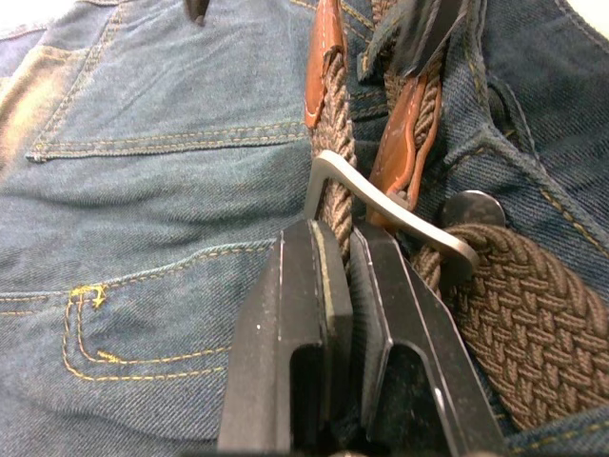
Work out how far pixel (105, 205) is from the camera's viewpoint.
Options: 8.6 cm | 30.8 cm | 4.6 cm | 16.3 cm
16.3 cm
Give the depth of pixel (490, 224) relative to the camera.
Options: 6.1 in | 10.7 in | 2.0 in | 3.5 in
3.5 in
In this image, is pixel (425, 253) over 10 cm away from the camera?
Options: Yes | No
No
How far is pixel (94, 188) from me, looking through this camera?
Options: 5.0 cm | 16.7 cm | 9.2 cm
16.7 cm
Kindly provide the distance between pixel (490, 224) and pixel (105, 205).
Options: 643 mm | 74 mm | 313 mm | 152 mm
152 mm
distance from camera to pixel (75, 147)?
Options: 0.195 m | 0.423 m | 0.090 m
0.195 m
